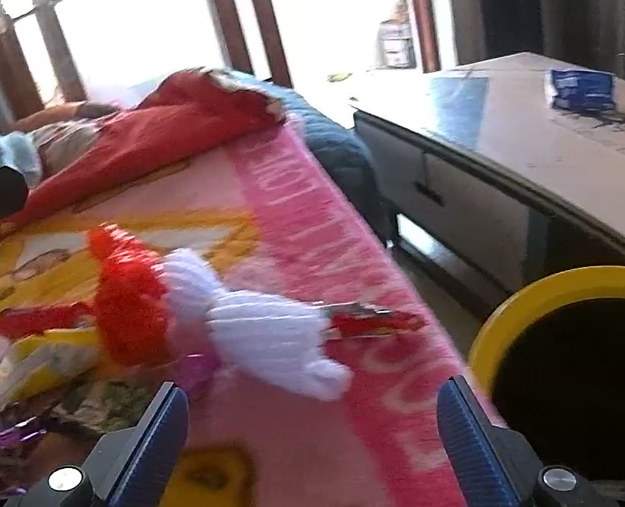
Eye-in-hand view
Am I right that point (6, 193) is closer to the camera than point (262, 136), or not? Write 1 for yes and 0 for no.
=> 1
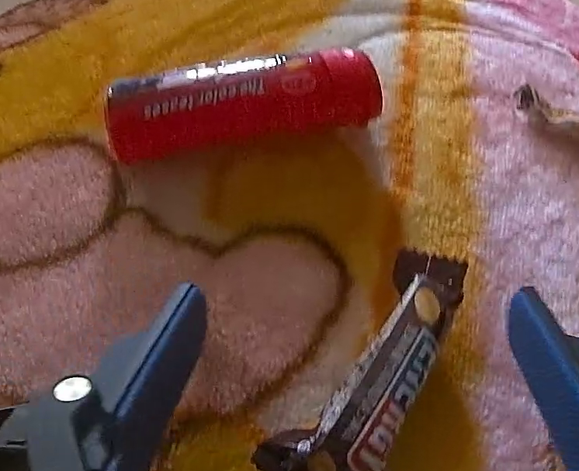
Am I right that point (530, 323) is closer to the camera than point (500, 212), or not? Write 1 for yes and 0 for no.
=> 1
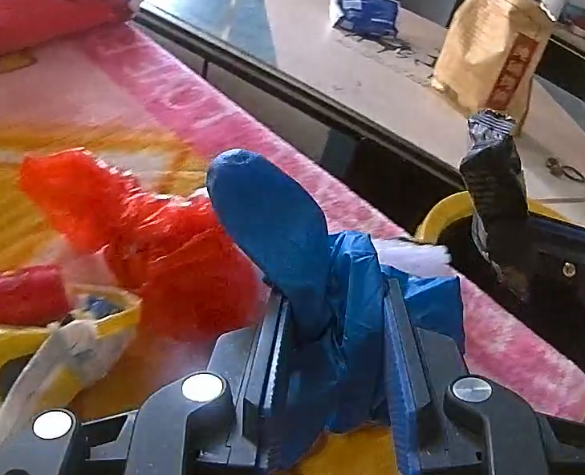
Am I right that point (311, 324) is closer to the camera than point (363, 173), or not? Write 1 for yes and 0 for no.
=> 1
